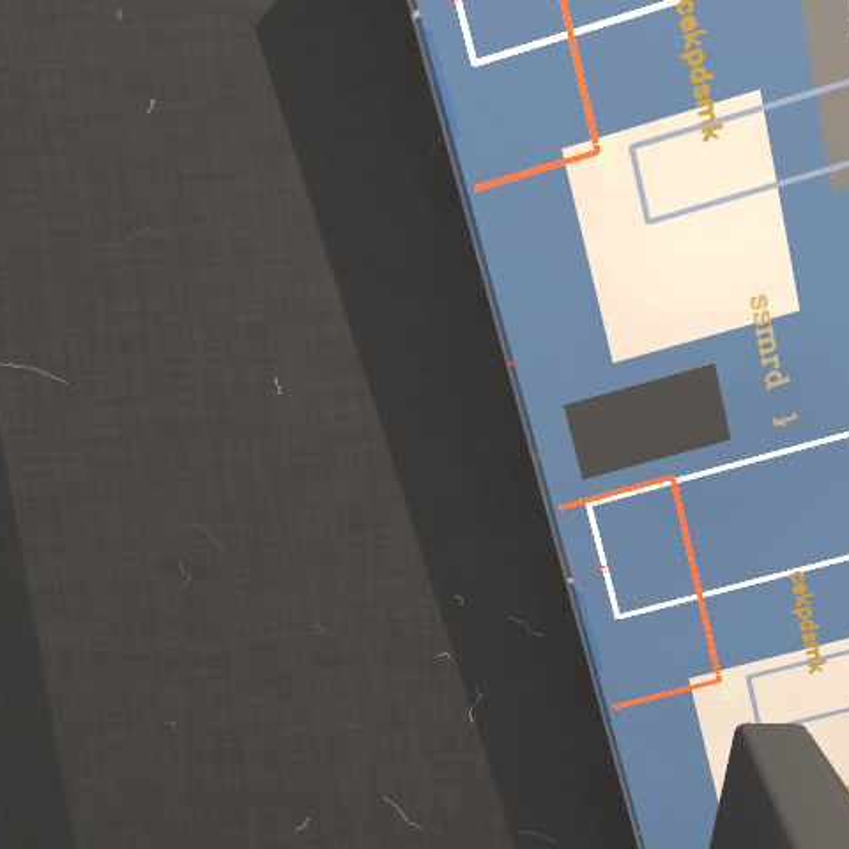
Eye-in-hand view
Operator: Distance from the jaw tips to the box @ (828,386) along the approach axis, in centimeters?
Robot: ~8.0 cm.
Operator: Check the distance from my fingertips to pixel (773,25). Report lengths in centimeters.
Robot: ~13.9 cm.
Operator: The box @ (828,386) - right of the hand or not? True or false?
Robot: True.
